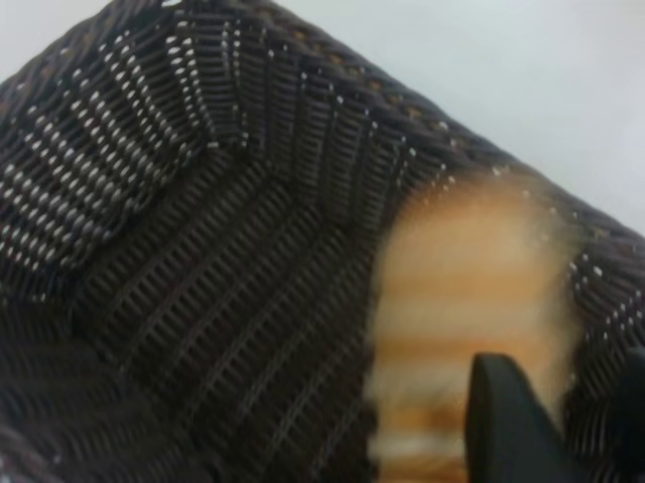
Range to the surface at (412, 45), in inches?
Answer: roughly 15.3 in
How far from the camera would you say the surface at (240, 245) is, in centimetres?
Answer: roughly 32.7 cm
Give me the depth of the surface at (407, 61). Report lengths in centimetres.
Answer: roughly 38.4 cm
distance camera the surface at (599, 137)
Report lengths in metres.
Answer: roughly 0.358 m
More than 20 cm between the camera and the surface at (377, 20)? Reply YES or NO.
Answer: YES
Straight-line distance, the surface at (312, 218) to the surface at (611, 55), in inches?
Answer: roughly 8.5 in
